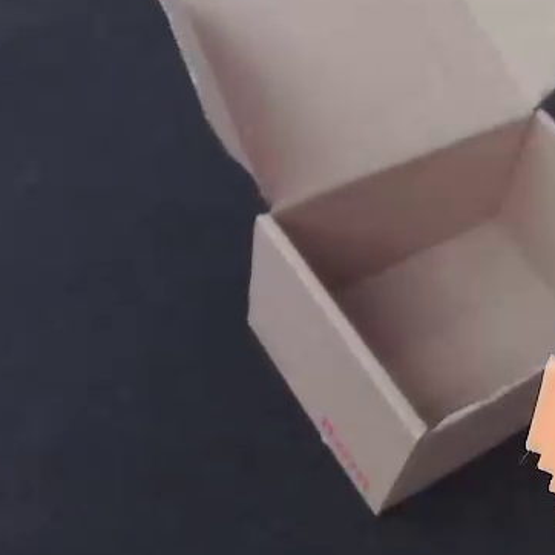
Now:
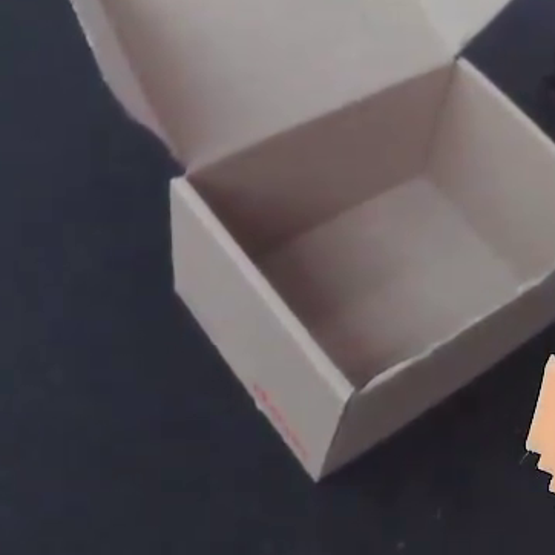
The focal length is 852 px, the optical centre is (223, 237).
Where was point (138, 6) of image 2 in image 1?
[231, 42]
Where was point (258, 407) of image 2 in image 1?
[324, 440]
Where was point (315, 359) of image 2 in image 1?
[389, 398]
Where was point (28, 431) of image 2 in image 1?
[98, 451]
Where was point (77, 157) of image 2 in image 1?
[159, 185]
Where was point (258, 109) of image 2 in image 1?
[344, 151]
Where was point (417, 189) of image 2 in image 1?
[488, 235]
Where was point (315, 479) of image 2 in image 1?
[375, 513]
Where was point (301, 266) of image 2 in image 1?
[374, 305]
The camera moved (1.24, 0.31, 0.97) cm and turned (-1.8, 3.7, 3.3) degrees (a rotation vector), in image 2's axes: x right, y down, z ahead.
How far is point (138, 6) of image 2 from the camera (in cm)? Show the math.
Same point in image 1: (231, 42)
Lens distortion: too large to triangulate
Depth by eye ≈ 38.5 cm
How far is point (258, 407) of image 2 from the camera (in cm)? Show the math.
Same point in image 1: (324, 440)
Lens distortion: too large to triangulate
Depth by eye ≈ 39.5 cm
